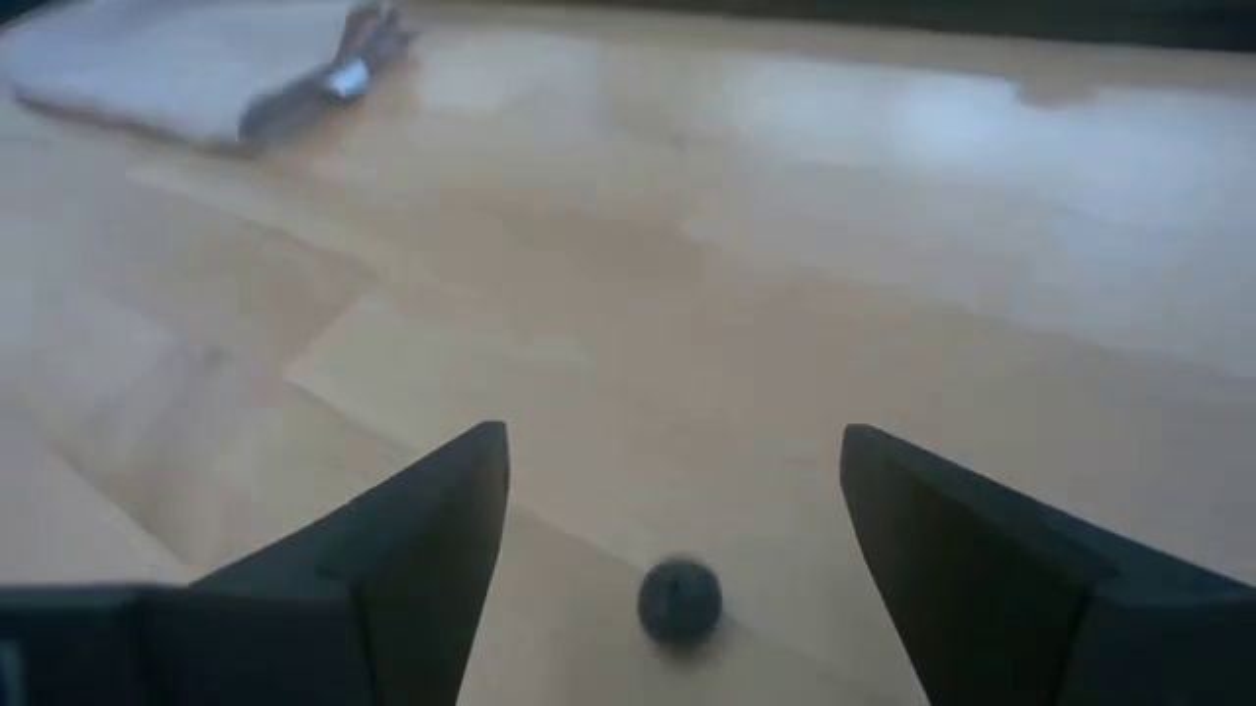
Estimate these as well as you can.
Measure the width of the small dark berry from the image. 0.6 in
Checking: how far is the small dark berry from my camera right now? 4.9 in
